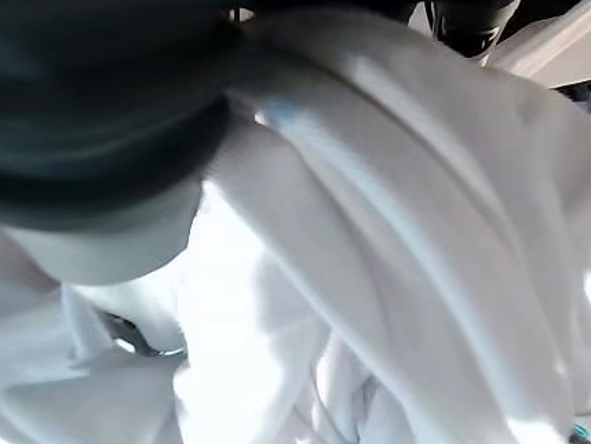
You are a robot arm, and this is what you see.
Estimate the camera's range to pixel x=287, y=88.
A) 10.2 cm
B) 7.1 cm
C) 14.5 cm
D) 5.0 cm

B

how much farther is pixel x=564, y=401 compared to pixel x=146, y=97
A) 2.3 cm
B) 1.1 cm
C) 5.0 cm

A

Estimate the camera's range to pixel x=280, y=53.
A) 7.5 cm
B) 11.0 cm

A

Determine whether pixel x=400, y=61 is positioned at a distance of less than 4 cm from the camera.
A) Yes
B) No

B

